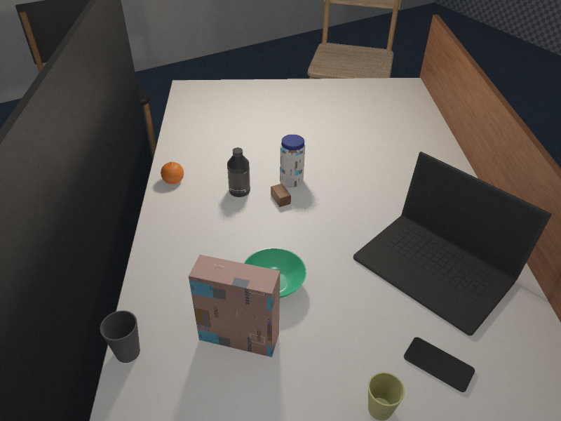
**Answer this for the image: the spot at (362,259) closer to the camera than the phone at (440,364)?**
no

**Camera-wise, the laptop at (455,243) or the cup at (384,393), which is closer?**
the cup

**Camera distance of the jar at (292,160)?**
1.45 meters

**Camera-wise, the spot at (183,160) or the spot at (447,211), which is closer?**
the spot at (447,211)

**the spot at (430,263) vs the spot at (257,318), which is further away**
the spot at (430,263)

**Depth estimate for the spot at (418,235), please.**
1.36 meters

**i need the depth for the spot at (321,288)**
1.23 meters

